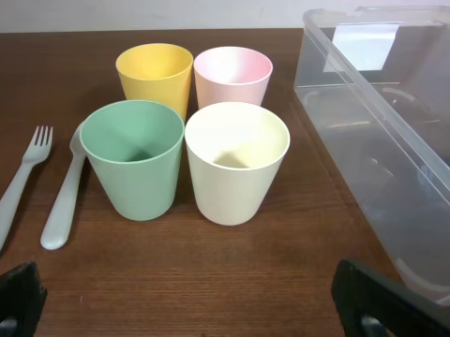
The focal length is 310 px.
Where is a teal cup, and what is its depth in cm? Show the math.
Position in the image: (132, 130)
Opposite edges: (121, 214), (136, 100)
Apparent span = √((136 - 121)² + (214 - 100)²) = 115 px
Physical span ≈ 9.9 cm
Depth = focal length · physical span / apparent span = 310 · 9.9 / 115 = 26.7 cm
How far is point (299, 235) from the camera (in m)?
0.261
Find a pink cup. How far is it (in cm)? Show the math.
Position in the image: (232, 68)
Opposite edges: (195, 78), (270, 73)
Apparent span = √((270 - 195)² + (78 - 73)²) = 75 px
Physical span ≈ 7.4 cm
Depth = focal length · physical span / apparent span = 310 · 7.4 / 75 = 30.6 cm
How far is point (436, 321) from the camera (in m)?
0.059
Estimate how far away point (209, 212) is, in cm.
25.8
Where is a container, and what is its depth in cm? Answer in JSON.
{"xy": [393, 80], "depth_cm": 41.9}
